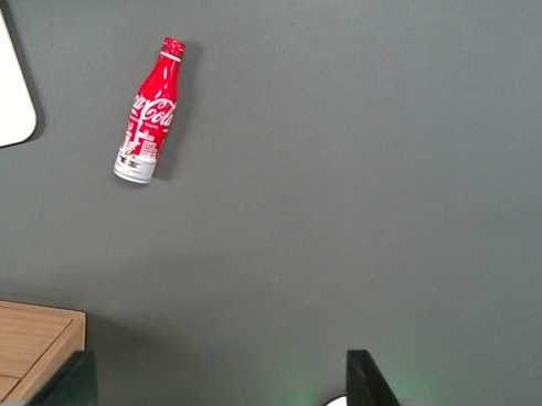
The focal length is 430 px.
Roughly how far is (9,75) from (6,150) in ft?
0.338

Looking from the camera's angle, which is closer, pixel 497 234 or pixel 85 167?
pixel 85 167

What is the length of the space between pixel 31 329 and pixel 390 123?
0.581m

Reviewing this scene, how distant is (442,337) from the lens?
691 mm

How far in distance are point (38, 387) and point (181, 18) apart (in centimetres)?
49.6

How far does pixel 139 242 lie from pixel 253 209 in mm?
176

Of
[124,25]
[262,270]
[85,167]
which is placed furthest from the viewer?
[262,270]

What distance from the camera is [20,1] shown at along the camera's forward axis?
533 mm

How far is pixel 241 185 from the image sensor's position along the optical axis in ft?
2.003

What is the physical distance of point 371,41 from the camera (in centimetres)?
57.8

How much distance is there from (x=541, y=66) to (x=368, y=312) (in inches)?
16.67

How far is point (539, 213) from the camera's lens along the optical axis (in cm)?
65.3

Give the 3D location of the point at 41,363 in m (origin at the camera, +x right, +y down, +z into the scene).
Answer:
(-0.289, 0.202, 0.510)

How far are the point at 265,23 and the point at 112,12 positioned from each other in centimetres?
20.1

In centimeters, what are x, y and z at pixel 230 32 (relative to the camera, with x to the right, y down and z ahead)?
(-5.4, -22.5, 56.2)

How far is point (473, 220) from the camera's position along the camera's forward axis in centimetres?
64.7

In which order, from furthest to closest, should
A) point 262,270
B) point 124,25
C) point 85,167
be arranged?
point 262,270 > point 85,167 > point 124,25

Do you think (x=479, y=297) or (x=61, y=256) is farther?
(x=479, y=297)

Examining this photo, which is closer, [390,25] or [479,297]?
[390,25]

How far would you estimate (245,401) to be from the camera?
0.695 m

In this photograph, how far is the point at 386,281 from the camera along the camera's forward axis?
2.172ft

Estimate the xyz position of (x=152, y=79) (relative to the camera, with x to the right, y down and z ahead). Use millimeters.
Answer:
(-148, -154, 526)

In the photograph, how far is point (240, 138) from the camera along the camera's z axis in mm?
595
